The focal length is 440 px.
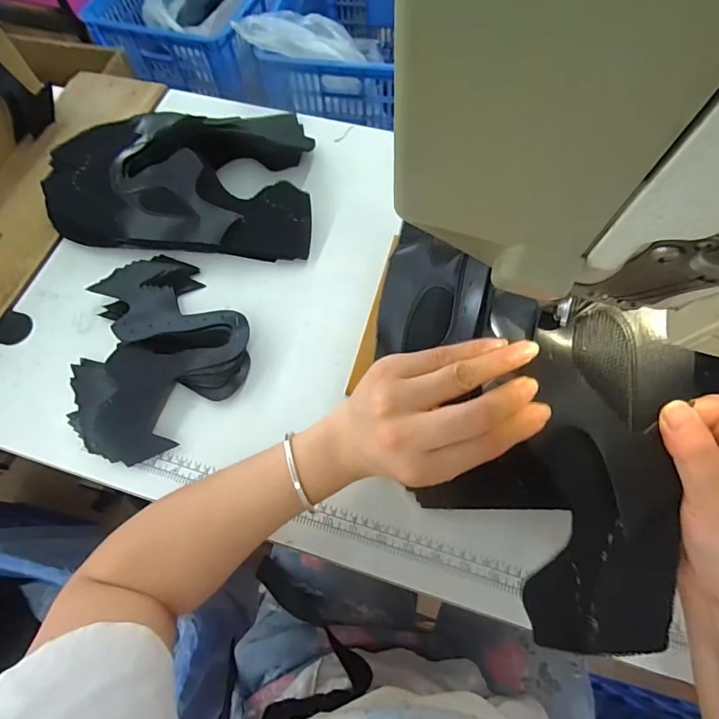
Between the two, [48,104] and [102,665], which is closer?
[102,665]

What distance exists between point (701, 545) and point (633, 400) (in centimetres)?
8.6

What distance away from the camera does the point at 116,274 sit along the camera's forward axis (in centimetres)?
48.5

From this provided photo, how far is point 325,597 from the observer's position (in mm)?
561

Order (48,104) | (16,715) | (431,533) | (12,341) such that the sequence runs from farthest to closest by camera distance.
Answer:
(48,104), (12,341), (431,533), (16,715)

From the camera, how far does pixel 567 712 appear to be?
48.3 cm

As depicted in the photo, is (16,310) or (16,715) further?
(16,310)

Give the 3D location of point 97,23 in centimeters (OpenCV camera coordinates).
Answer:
(-64.7, -82.9, 107.5)

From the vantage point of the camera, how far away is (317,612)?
20.44 inches

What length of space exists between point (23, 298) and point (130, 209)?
0.538 feet

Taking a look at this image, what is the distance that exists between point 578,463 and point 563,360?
61mm

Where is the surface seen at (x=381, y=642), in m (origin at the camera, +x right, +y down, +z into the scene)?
(0.027, 0.338, 0.521)

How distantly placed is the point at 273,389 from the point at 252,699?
1.159ft

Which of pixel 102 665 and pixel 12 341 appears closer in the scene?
pixel 102 665

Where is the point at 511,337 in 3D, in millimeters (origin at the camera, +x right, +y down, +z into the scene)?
(93, -13, 266)

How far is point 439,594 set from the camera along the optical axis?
0.383m

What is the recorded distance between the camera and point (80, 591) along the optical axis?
303mm

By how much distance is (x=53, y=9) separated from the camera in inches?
53.57

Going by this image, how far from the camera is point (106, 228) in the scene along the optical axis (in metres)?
0.508

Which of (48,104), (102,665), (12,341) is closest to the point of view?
(102,665)

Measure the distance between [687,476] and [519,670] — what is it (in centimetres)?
39.8

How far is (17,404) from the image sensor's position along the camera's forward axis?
1.487ft

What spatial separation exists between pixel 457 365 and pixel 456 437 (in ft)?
0.137
